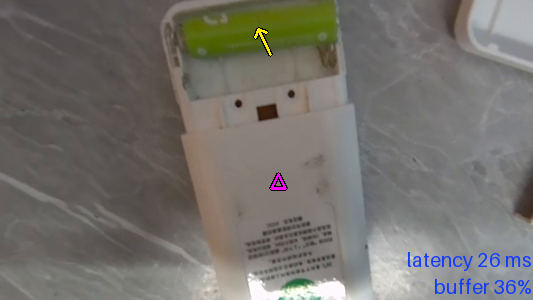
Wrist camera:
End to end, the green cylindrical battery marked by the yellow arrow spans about four centimetres.
